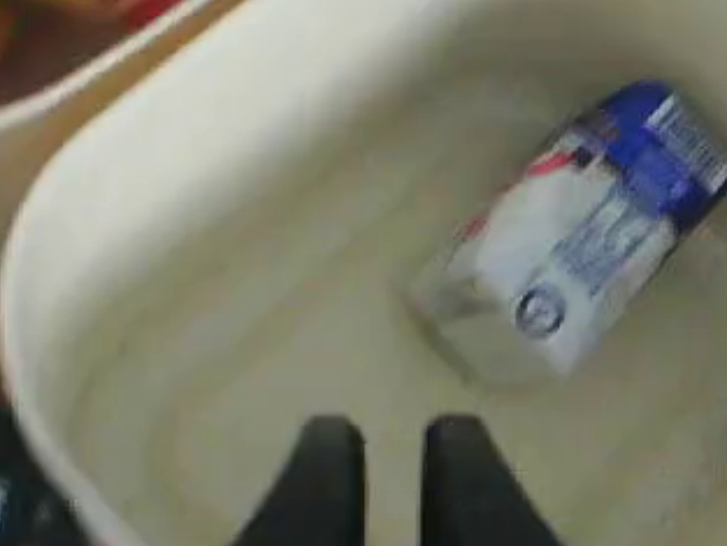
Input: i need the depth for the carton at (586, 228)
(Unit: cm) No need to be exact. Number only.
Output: 32
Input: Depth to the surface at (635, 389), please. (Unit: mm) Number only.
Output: 359
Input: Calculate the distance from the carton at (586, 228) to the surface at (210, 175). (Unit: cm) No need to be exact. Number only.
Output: 11
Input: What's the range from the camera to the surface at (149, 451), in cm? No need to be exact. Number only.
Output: 32
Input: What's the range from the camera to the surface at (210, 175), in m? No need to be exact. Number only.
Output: 0.27
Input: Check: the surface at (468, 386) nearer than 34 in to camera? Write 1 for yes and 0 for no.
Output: 1
